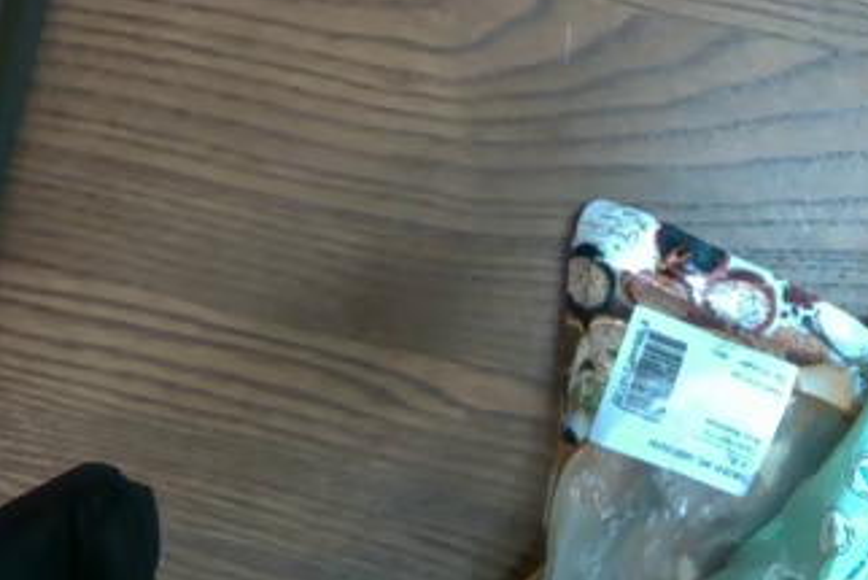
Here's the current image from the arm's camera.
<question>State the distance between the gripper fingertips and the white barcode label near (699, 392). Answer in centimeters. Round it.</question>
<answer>15 cm</answer>
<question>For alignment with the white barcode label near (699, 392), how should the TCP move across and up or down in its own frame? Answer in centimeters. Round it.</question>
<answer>4 cm right / 8 cm down</answer>
